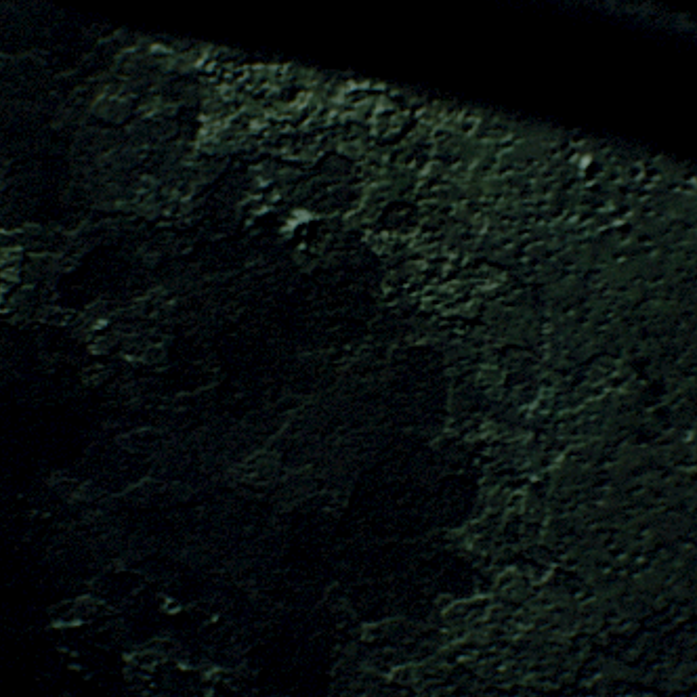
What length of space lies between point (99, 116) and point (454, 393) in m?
0.50

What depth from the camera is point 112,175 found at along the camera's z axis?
77 centimetres

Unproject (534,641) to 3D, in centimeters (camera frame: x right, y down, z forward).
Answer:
(20, 32, 70)

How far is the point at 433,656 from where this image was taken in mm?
721

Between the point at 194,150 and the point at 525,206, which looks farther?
the point at 194,150

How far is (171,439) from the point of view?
77cm

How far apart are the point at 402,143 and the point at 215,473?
0.42 meters

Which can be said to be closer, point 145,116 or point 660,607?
point 660,607

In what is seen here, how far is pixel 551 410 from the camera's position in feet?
2.29

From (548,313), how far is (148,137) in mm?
480

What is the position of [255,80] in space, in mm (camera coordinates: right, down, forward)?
(-99, -288, 743)

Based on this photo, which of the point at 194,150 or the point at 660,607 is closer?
the point at 660,607

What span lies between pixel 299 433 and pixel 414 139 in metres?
0.34

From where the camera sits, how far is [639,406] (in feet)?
2.24

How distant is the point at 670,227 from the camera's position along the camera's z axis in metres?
0.67

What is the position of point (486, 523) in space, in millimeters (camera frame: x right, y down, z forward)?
(150, 190, 710)

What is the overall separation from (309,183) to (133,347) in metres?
0.27

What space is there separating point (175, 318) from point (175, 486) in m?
0.19

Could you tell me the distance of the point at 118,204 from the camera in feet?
2.54

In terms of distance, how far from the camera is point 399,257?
0.72 metres

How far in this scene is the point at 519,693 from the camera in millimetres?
706
